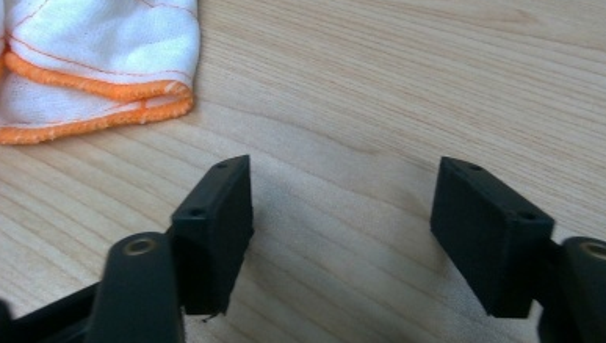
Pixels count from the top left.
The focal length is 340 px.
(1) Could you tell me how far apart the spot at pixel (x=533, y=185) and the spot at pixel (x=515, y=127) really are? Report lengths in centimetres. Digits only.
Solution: 2.3
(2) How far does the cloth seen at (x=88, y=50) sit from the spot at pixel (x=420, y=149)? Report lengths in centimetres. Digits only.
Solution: 12.4
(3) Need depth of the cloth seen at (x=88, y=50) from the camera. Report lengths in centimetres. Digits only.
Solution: 12.2
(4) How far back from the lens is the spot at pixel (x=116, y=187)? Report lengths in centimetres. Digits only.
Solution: 11.5
